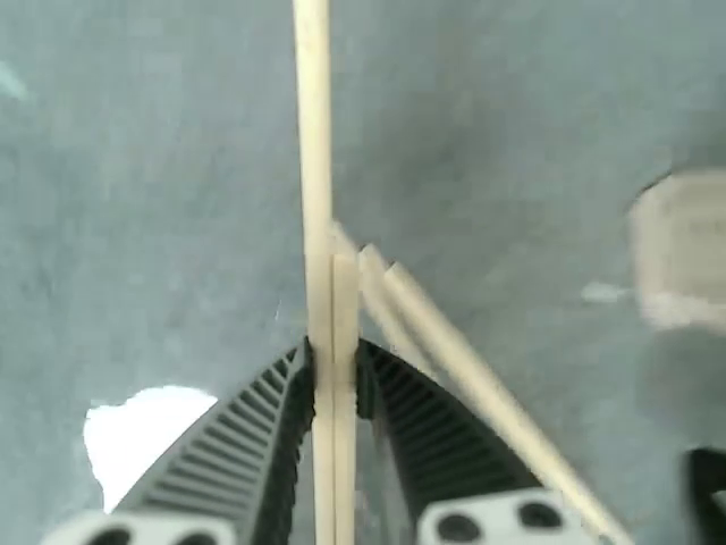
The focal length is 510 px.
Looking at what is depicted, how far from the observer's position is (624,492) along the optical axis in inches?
10.71

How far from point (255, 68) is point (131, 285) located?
0.369 feet

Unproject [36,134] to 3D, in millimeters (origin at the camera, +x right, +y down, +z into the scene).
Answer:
(-138, -59, 226)

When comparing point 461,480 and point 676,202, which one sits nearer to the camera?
point 461,480

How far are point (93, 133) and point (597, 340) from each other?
0.827 feet

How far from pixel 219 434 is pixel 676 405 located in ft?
0.845

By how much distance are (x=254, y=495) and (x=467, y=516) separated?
3.2 cm

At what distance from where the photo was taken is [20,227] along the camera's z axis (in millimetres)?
231

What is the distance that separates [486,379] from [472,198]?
89 millimetres

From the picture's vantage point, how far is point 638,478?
0.271 m

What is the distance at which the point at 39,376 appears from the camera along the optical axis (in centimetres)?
24.2

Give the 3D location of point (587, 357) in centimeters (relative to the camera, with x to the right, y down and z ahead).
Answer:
(11.5, 4.3, 25.3)

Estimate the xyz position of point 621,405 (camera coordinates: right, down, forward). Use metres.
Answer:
(0.136, 0.069, 0.261)

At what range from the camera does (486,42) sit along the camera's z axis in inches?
8.51

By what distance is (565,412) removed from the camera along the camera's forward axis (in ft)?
0.851

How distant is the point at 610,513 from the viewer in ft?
0.902

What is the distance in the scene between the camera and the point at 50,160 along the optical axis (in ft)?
0.746

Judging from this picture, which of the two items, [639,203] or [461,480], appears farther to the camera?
[639,203]

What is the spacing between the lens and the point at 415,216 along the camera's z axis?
0.761 feet

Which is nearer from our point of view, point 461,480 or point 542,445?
point 461,480

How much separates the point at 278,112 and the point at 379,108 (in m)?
0.044
